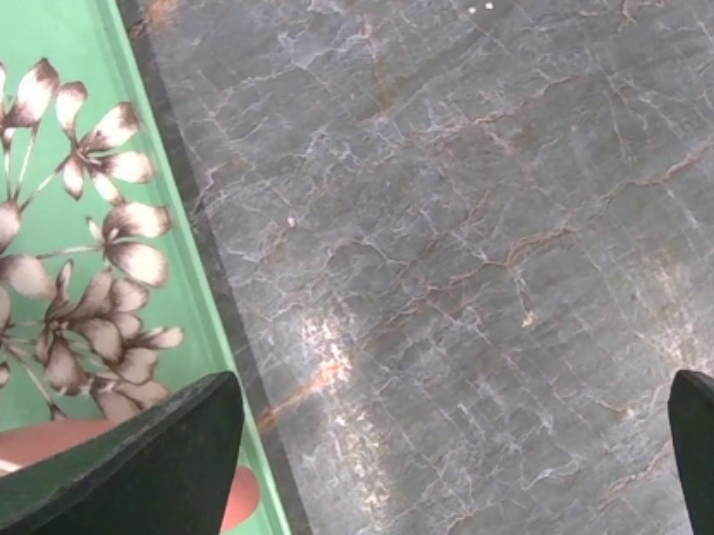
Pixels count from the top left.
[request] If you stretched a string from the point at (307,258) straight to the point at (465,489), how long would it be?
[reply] 117 mm
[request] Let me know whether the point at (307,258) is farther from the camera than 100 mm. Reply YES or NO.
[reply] YES
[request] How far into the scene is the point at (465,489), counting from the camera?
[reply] 307 mm
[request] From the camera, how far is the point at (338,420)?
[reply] 314 mm
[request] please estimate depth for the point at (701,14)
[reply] 298 mm
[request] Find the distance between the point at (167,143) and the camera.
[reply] 324 mm
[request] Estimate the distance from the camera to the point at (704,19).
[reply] 298 mm
